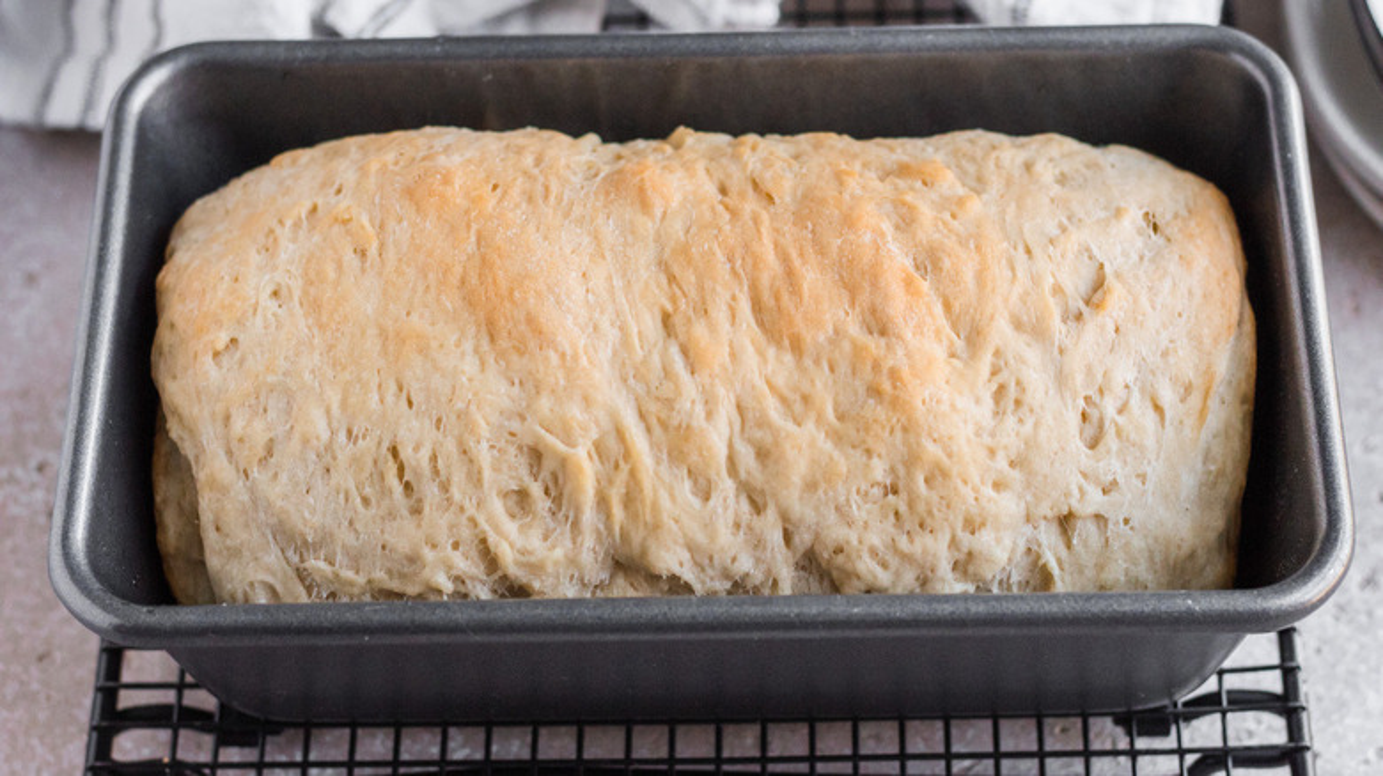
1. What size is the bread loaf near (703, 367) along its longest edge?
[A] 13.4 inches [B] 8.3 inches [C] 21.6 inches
B
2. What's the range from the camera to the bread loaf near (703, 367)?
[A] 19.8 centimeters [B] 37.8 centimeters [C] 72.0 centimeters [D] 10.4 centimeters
B
